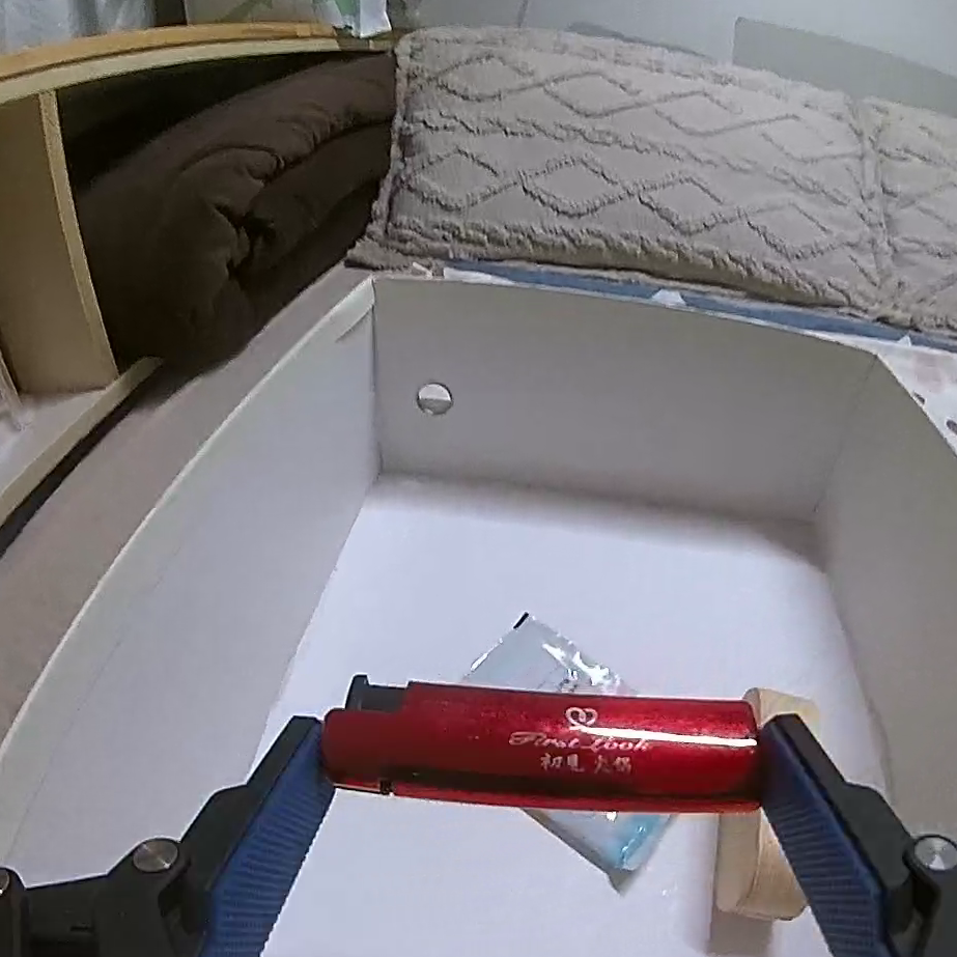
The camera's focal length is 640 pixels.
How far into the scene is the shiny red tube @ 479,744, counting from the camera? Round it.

4 in

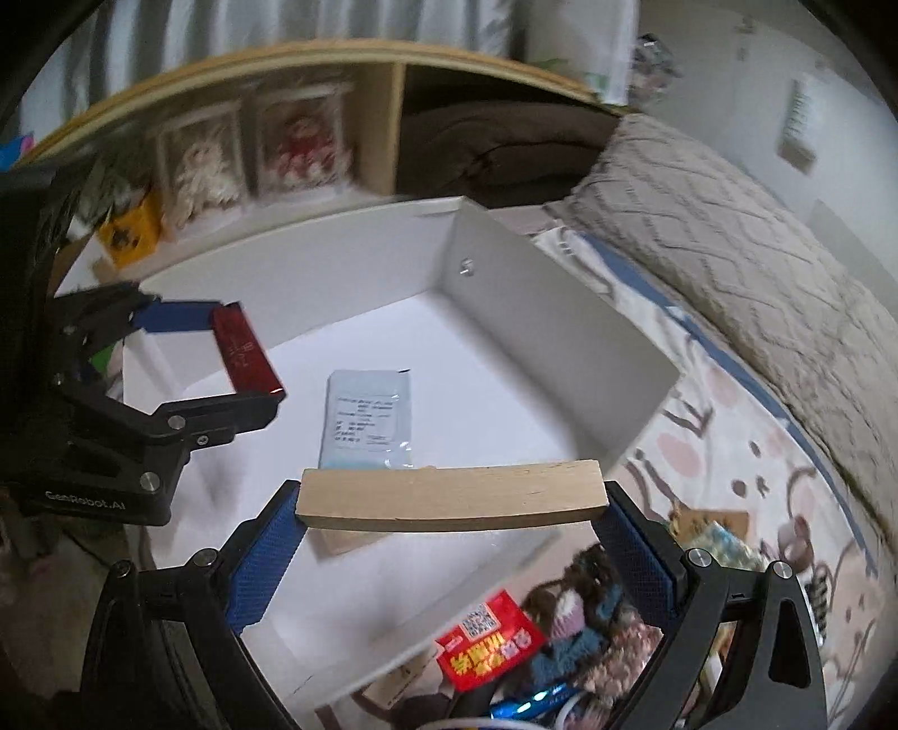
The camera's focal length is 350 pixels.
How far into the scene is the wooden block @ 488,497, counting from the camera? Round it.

4 in

